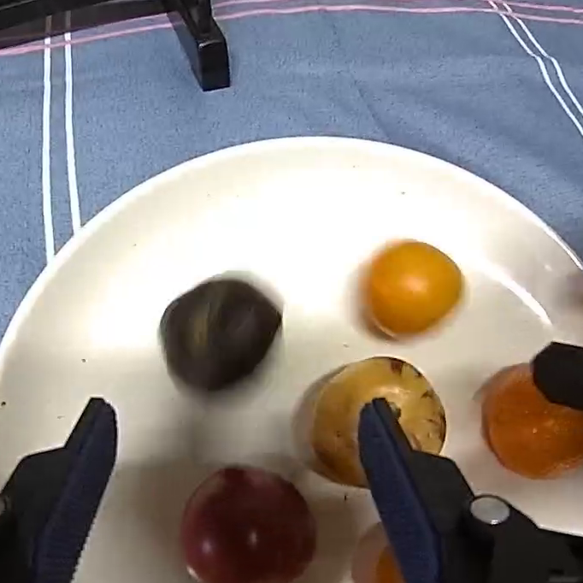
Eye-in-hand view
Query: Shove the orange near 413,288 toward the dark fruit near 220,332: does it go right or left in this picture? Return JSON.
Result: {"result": "left"}
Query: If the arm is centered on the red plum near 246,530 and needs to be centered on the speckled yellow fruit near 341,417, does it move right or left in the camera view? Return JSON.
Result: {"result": "right"}
